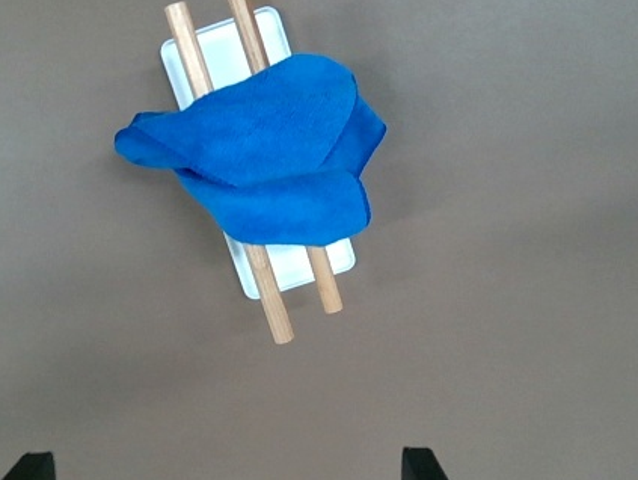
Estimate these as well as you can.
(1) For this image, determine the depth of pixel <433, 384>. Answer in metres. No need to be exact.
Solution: 0.57 meters.
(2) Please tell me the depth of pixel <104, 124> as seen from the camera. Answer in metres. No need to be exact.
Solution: 0.50 meters.
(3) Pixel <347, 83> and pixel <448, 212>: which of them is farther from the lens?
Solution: Pixel <448, 212>.
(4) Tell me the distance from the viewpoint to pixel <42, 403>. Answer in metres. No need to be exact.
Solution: 0.54 meters.
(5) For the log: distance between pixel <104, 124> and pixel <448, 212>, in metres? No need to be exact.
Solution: 0.32 meters.
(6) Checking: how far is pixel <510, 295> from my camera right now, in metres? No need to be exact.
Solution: 0.56 meters.
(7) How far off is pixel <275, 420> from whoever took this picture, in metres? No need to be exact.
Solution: 0.56 meters.
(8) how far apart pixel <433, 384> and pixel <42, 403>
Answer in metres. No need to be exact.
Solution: 0.38 meters.
